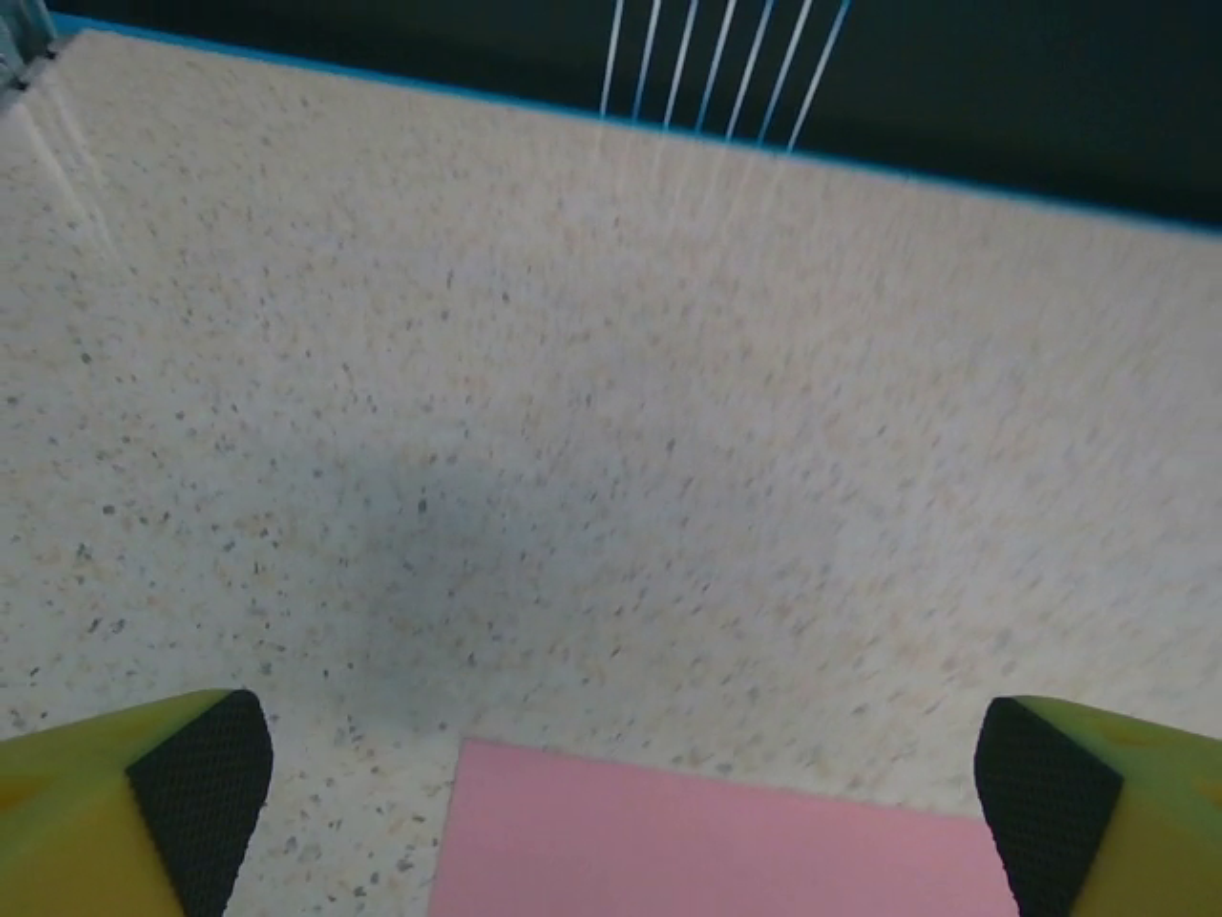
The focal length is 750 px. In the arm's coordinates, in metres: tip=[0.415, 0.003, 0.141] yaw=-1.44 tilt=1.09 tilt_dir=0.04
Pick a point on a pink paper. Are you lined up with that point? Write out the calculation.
Pink paper: at (554, 835)
Spot straight below the gripper: (537, 862)
Gap right in the image ≈ 0.004 m
Gap up in the image ≈ 0.007 m
Image right, in the arm's axes = (cos(yaw), sin(yaw)) = (cos(-1.44), sin(-1.44)) = (0.130, -0.991)
Image up, in the arm's axes = (-sin(yaw), cos(yaw)) = (0.991, 0.130)
Move = gap right · image right + gap up · image up = 0.004 · (0.130, -0.991) + 0.007 · (0.991, 0.130) = (0.007, -0.003) m
New position = tip + move = (0.415, 0.003) + (0.007, -0.003) = (0.422, 0.000) m
Length of the move = √(0.007² + (-0.003)²) = 0.008 m
Lined up (within 0.02 m)? 0.008 < 0.02, so yes
